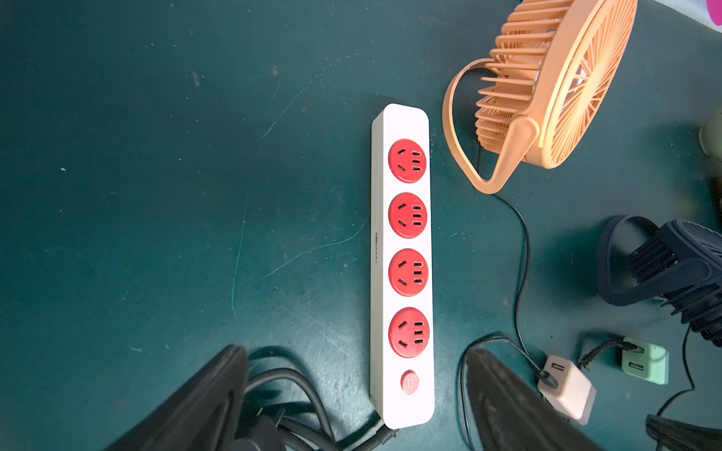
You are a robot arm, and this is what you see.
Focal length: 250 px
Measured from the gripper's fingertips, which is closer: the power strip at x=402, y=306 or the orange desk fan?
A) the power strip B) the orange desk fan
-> A)
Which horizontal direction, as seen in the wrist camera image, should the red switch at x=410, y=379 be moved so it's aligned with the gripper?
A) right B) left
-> B)
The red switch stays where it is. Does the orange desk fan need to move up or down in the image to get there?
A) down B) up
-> A)
